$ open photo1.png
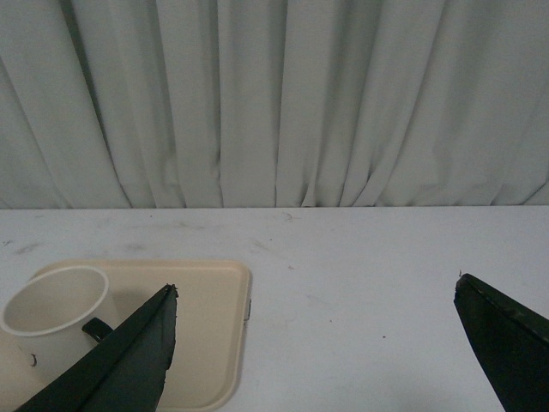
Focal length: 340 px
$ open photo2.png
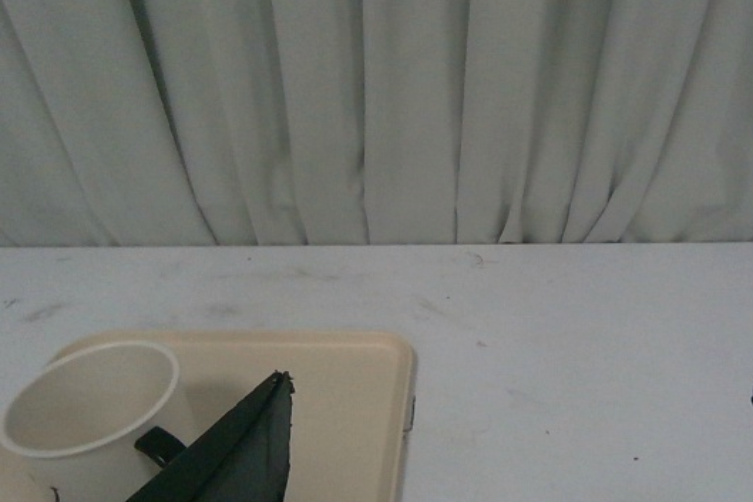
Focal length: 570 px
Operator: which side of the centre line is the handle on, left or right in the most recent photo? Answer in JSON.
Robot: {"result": "left"}
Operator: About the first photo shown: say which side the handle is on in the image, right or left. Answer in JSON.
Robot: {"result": "left"}
